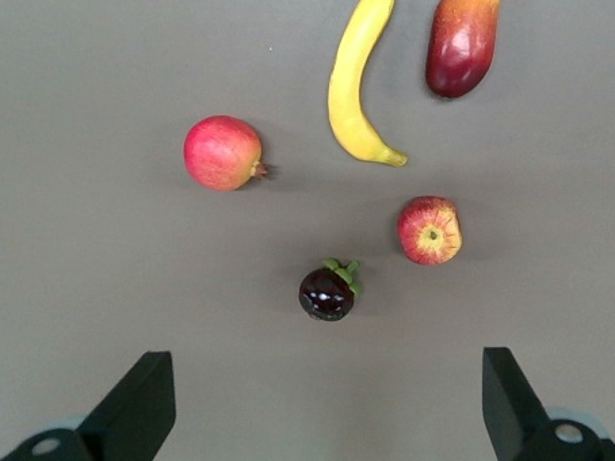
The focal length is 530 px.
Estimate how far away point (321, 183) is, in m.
0.59
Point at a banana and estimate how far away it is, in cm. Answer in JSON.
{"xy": [355, 133], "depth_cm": 54.2}
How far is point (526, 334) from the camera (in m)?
0.61
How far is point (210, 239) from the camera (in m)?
0.60
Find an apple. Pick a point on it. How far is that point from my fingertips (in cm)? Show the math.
Where the fingertips would meet: at (331, 361), depth ≈ 16.4 cm
Apple: at (428, 225), depth ≈ 53.0 cm
Ahead = object depth - fingertip depth = 53.0 - 16.4 = 36.6 cm
Right of the fingertips ≈ 7.5 cm
Down from the fingertips ≈ 0.1 cm
Total distance = √(ahead² + right² + down²) = √(36.6² + 7.5² + 0.1²) = 37.4 cm
